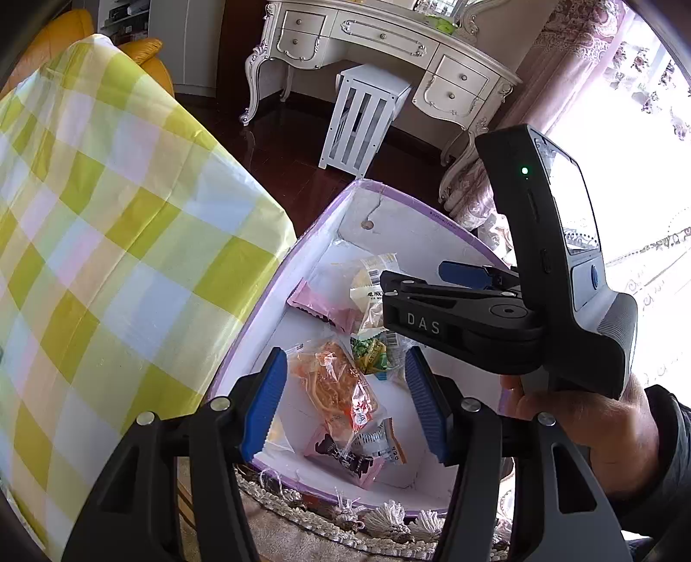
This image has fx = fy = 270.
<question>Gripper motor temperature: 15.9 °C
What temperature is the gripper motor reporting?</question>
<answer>15.9 °C</answer>
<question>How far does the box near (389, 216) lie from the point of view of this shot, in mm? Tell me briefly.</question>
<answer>About 342 mm.</answer>
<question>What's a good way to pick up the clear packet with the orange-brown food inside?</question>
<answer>Grip it gently by the wrapper so the food inside isn't crushed.</answer>
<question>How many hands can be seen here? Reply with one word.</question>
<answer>One</answer>
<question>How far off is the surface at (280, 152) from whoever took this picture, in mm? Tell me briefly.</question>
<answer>1177 mm from the camera.</answer>
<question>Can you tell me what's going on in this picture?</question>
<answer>A hand holds a black device marked DAS over an open white bin of wrapped snacks, beside a checkered cloth and in front of an ornate white desk.</answer>
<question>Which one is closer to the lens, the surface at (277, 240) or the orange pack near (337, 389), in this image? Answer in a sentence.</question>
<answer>The surface at (277, 240) is closer to the camera.</answer>
